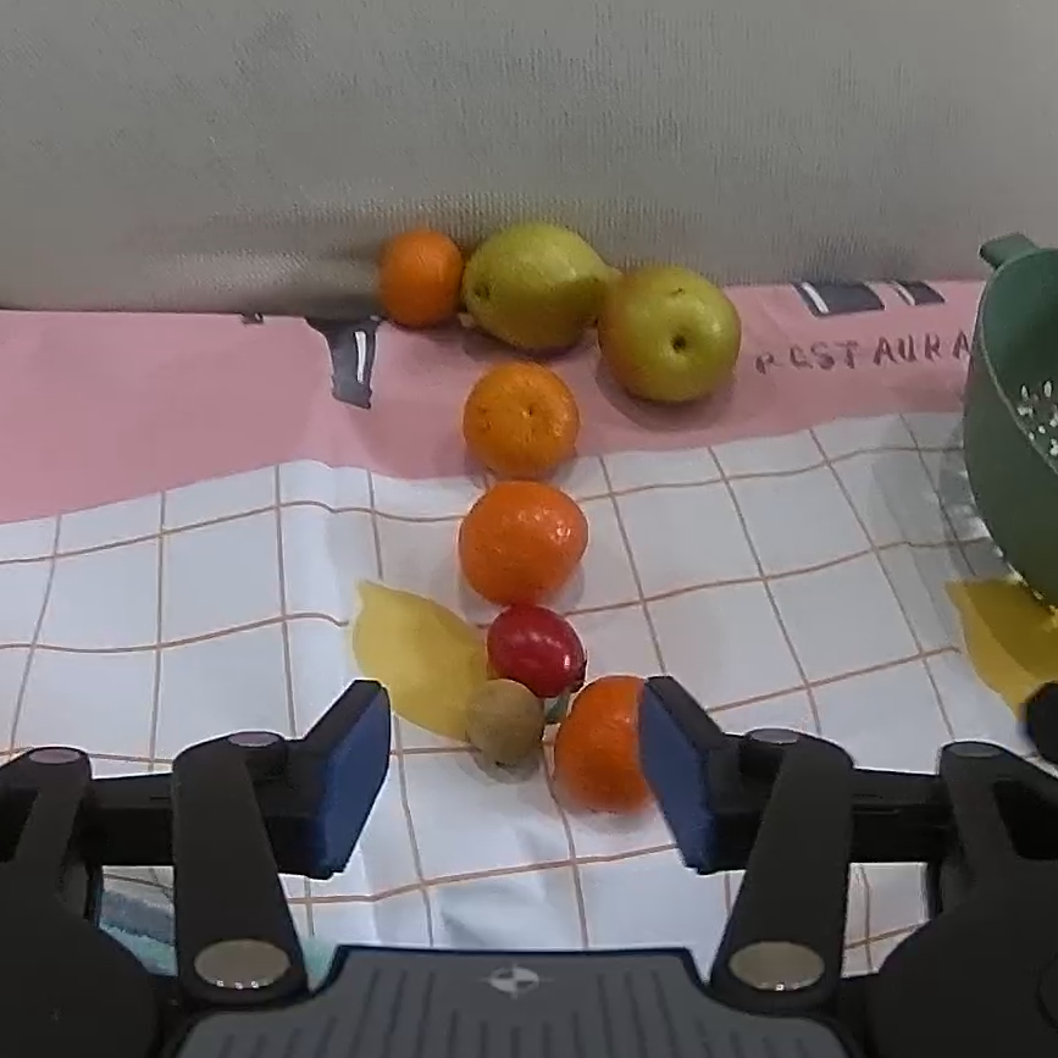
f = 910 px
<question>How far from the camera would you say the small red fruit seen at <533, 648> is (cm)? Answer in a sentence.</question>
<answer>Relative to the camera, the small red fruit seen at <533, 648> sits at a depth of 28.6 cm.</answer>
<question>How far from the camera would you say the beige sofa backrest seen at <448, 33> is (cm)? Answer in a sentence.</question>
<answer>Relative to the camera, the beige sofa backrest seen at <448, 33> sits at a depth of 38.2 cm.</answer>
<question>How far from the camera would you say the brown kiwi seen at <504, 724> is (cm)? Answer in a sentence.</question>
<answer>Relative to the camera, the brown kiwi seen at <504, 724> sits at a depth of 27.1 cm.</answer>
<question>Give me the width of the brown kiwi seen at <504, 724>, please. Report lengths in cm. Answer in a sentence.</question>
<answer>The brown kiwi seen at <504, 724> has a width of 2.4 cm.</answer>
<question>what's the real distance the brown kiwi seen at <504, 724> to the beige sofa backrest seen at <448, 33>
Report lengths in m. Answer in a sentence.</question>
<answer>The brown kiwi seen at <504, 724> and the beige sofa backrest seen at <448, 33> are 0.301 m apart.</answer>
